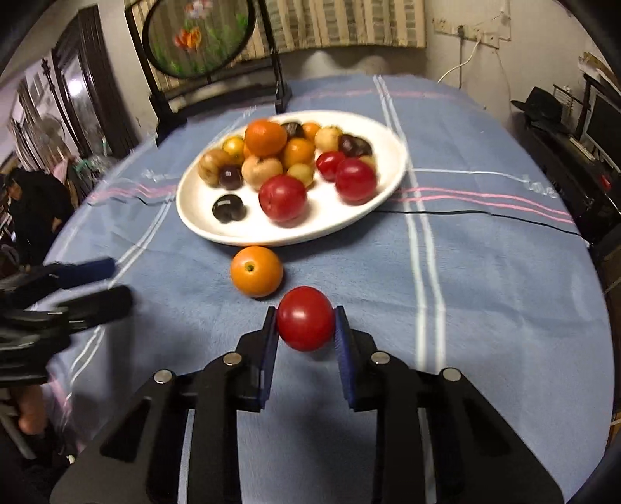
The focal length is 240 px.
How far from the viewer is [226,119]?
1.532ft

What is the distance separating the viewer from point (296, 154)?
0.783ft

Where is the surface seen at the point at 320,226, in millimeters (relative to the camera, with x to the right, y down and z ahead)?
(9, -19, 166)

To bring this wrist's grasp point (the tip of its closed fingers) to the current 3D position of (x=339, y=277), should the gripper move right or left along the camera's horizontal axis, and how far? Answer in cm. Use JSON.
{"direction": "right", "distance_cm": 2.2}

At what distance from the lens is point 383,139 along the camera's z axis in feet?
0.805

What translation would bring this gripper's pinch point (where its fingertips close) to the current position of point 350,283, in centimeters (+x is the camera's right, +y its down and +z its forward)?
(3.0, -1.5, 4.1)

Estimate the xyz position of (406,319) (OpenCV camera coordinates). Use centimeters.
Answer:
(6.5, 4.4, 14.5)

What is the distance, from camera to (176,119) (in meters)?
0.510

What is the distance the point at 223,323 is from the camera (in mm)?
168

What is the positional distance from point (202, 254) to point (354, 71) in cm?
110.5

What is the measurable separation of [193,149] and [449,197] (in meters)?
0.423

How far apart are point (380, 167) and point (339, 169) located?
0.214 ft

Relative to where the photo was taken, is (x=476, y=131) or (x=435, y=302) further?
(x=476, y=131)

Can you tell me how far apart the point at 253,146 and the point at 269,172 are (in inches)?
1.32

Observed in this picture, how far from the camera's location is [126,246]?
24.8cm

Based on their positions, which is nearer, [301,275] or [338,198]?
[301,275]

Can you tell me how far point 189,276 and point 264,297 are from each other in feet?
0.274

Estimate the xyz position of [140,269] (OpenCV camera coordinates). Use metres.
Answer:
(-0.189, 0.018, 0.221)

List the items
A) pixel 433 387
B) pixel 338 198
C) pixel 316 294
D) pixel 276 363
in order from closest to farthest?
pixel 433 387
pixel 316 294
pixel 276 363
pixel 338 198

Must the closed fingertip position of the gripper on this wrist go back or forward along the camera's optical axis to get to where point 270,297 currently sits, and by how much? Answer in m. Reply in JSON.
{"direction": "forward", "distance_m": 0.045}

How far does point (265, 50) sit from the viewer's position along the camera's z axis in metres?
0.699

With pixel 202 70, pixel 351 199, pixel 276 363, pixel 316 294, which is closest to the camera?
pixel 316 294

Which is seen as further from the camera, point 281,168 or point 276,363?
point 281,168

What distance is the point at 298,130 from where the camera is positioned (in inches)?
10.06

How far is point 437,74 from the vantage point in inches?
29.00

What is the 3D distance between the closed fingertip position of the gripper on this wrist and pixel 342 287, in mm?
49

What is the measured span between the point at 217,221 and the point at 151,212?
0.149m
